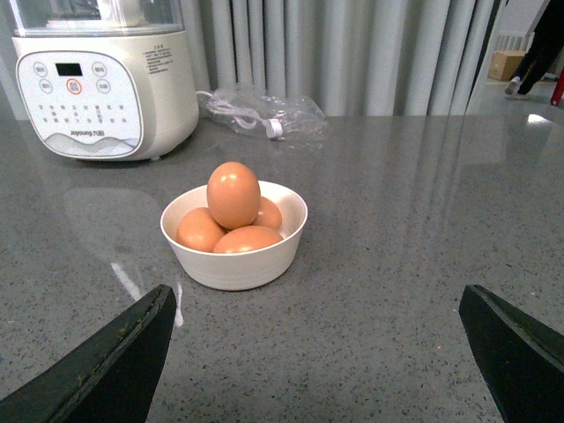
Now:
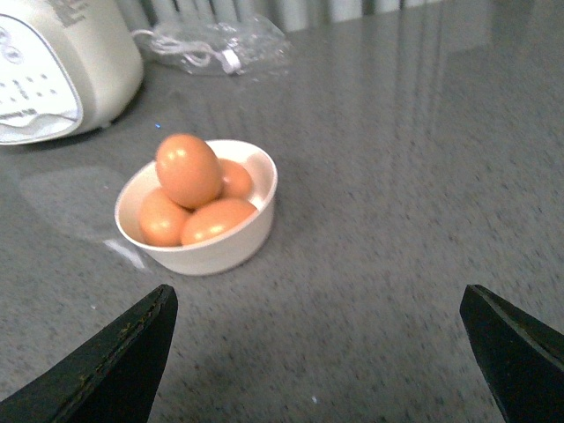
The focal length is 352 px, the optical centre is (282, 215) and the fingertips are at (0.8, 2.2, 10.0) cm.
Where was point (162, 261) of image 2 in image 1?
[190, 267]
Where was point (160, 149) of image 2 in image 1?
[214, 171]
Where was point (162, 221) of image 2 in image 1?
[199, 233]
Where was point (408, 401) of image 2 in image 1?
out of view
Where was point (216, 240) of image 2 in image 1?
[245, 253]
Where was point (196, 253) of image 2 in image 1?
[225, 262]
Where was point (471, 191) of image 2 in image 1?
[478, 265]
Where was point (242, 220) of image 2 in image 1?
[269, 245]
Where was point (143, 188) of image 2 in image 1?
[189, 203]
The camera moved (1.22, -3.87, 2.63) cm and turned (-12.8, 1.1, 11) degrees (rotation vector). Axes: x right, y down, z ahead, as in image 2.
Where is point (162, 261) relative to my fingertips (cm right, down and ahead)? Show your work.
In image 1: (190, 267)
Lens distortion: small
Without the rotation = (190, 267) rotated by (12.8, -1.1, -11) degrees = (188, 206)
Parallax in y = 206 - 261 = -55 px
Pixels from centre = 206 - 215 = -9 px
Depth = (focal length · move down - pixels from centre · move ahead) / parallax = (352 · (-3.87) - (-9) · 2.63) / (-55) = (-1362.24 - (-23.67)) / (-55) = -1338.57 / (-55) = 24.3 cm
Right of the camera = (x - centre x) · depth / focal length = (162 - 282) · 24.3 / 352 = -8.3 cm
Down from the camera = (y - centre y) · depth / focal length = (261 - 215) · 24.3 / 352 = 3.2 cm
Offset = (right, down, depth) - fingertips = (-8.3, 3.2, 24.3) - (0.8, 2.2, 10.0) = (-9.1, 1.0, 14.3) cm
Would closing now pinch that exact spot? no
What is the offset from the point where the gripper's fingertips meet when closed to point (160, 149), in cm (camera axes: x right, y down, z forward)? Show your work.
In image 1: (214, 171)
Lens distortion: small
Without the rotation = (214, 171) rotated by (12.8, -1.1, -11) degrees = (188, 103)
Parallax in y = 103 - 149 = -46 px
Pixels from centre = 103 - 215 = -112 px
Depth = (focal length · move down - pixels from centre · move ahead) / parallax = (352 · (-3.87) - (-112) · 2.63) / (-46) = (-1362.24 - (-294.56)) / (-46) = -1067.68 / (-46) = 23.2 cm
Right of the camera = (x - centre x) · depth / focal length = (160 - 282) · 23.2 / 352 = -8.0 cm
Down from the camera = (y - centre y) · depth / focal length = (149 - 215) · 23.2 / 352 = -4.4 cm
Offset = (right, down, depth) - fingertips = (-8.0, -4.4, 23.2) - (0.8, 2.2, 10.0) = (-8.8, -6.6, 13.2) cm
Would closing now pinch that exact spot? no
